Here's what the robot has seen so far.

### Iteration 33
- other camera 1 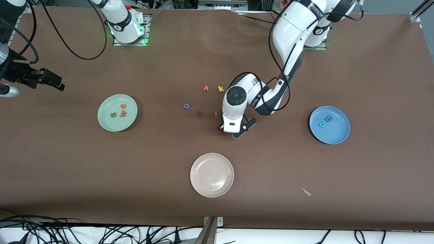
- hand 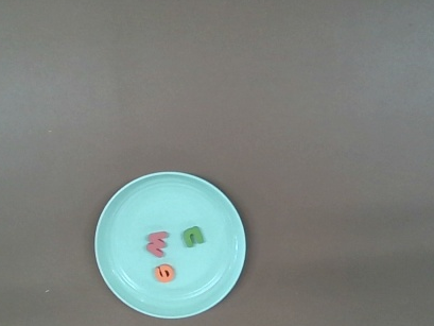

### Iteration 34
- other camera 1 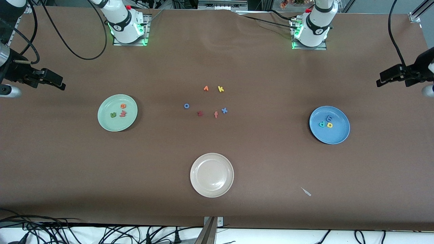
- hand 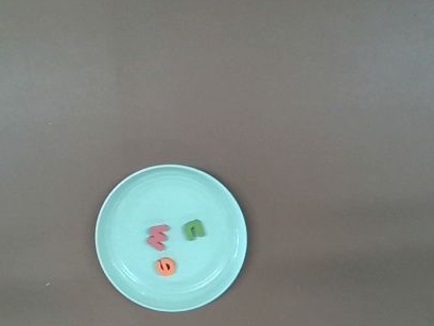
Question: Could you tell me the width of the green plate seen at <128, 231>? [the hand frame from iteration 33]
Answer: 199 mm

